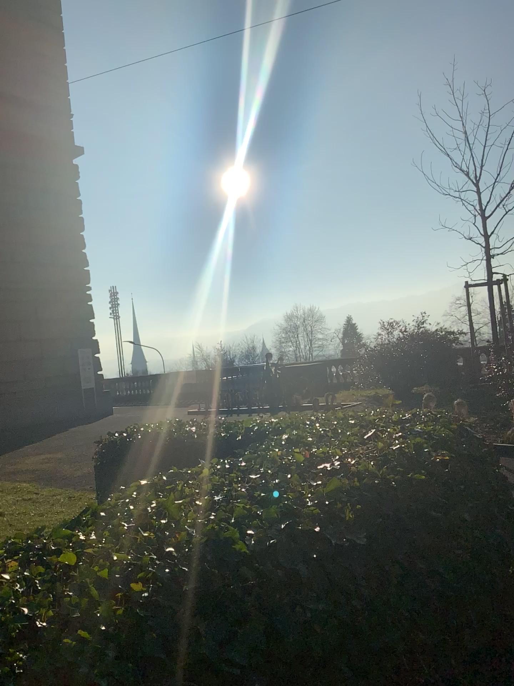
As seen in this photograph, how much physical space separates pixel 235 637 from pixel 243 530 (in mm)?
378

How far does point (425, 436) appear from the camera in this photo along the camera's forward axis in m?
2.78

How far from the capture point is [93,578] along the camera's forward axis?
1.25 meters

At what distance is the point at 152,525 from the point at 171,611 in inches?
17.0

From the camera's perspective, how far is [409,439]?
8.79 ft

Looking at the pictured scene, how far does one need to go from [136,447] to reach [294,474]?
110 inches

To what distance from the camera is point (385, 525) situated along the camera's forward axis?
1945 millimetres

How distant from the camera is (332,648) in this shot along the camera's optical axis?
4.77 feet

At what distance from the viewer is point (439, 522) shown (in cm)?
216

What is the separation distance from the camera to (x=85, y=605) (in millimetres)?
1167

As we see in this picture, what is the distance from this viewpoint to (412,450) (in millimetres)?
2520

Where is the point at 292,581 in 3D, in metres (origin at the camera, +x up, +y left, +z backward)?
(-0.64, -0.09, -1.49)

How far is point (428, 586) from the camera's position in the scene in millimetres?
1874

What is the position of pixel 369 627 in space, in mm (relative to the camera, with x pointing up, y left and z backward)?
(-838, -327, -1637)

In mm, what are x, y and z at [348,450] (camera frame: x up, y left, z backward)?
(-479, -386, -2381)
